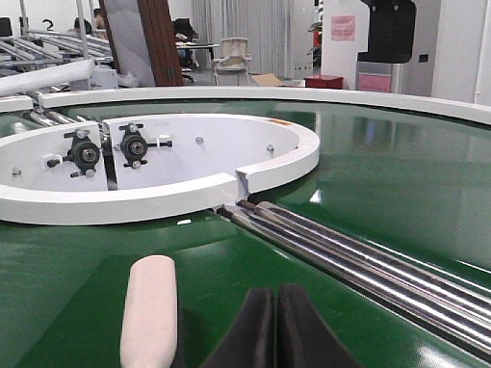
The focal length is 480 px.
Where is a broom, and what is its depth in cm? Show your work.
Location: (152, 325)
Opposite edges: (120, 348), (174, 357)
Apparent size = √((174 - 120)² + (357 - 348)²) = 55 px
Actual size ≈ 3.6 cm
Distance = focal length · actual size / apparent size = 480 · 3.6 / 55 = 31.4 cm
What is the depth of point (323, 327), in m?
0.094
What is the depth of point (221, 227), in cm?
61.9
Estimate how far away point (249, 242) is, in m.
0.579
